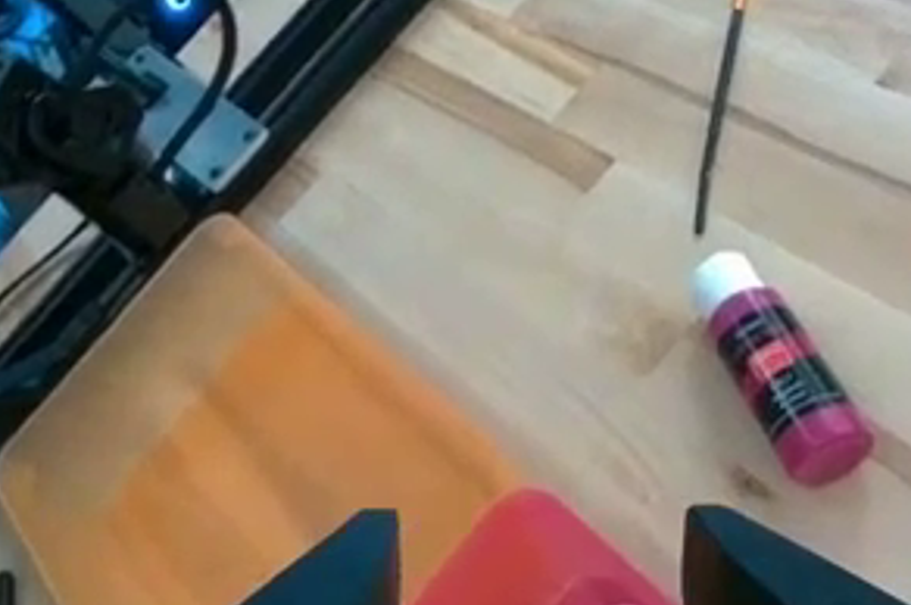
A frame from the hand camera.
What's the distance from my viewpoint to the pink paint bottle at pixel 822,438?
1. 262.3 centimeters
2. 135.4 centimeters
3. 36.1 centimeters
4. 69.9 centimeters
3.

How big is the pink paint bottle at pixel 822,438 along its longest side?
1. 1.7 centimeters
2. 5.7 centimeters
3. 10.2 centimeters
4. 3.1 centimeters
3.

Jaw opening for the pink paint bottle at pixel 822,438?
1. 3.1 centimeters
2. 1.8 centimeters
1.

